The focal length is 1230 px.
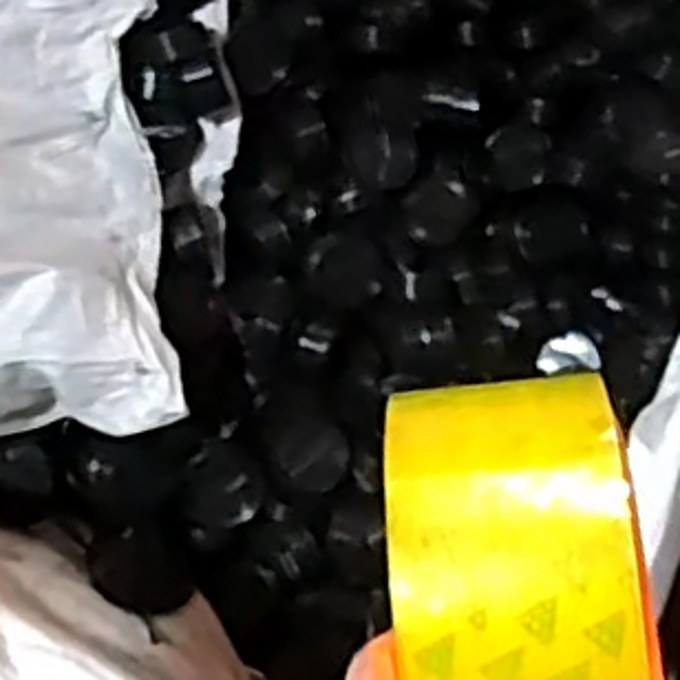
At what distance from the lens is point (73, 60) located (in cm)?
99.0

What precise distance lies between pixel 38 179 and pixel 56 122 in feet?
0.159

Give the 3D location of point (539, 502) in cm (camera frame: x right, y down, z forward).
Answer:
(4.2, 3.4, 25.8)

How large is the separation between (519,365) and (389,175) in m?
0.215

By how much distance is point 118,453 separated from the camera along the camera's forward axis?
102.2 cm

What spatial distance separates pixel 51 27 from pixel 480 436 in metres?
0.802

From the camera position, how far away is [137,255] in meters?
1.011

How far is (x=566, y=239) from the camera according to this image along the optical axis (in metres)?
1.157

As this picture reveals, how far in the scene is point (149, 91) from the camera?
103.6 cm

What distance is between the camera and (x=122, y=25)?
1003 millimetres

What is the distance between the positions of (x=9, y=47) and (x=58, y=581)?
1.373ft

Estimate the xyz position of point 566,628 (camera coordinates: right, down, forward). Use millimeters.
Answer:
(47, 59, 256)

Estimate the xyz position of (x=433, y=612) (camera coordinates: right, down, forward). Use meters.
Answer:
(0.020, 0.056, 0.258)

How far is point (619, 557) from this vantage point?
25.5cm

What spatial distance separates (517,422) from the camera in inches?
10.82

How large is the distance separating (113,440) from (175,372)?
0.088 metres

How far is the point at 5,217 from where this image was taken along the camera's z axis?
0.968 m
